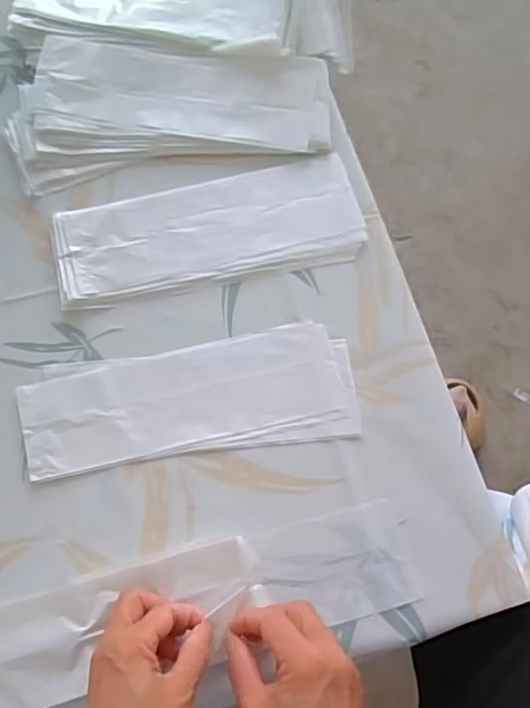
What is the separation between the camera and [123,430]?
0.462 metres

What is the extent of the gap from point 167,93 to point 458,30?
81.2 centimetres

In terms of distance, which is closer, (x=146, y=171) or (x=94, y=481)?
(x=94, y=481)

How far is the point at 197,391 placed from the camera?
47.2 cm

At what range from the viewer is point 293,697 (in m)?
0.336

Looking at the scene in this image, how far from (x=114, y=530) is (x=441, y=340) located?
688 mm

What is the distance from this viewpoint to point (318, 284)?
1.668 feet

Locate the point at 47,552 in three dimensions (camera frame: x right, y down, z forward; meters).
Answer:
(-0.160, 0.147, 0.431)

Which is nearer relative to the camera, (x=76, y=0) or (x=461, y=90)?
(x=76, y=0)

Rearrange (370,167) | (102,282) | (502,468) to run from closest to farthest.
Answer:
(102,282) → (502,468) → (370,167)

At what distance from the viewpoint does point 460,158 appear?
1051 mm

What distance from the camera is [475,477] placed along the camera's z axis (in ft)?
1.538

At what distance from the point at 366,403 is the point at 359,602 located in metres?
0.149

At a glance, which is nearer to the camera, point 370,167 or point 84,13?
point 84,13

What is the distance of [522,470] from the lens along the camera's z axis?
3.018ft

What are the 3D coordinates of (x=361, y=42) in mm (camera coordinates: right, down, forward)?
(177, -573, 1141)

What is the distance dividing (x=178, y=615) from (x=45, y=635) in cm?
9.6

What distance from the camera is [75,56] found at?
1.750ft

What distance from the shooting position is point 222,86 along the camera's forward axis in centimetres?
53.9

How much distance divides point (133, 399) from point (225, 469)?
3.59 inches

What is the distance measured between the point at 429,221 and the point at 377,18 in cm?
41.6

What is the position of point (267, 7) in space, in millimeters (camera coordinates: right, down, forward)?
(2, -311, 551)

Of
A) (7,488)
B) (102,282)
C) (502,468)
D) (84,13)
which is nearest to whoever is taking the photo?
(7,488)
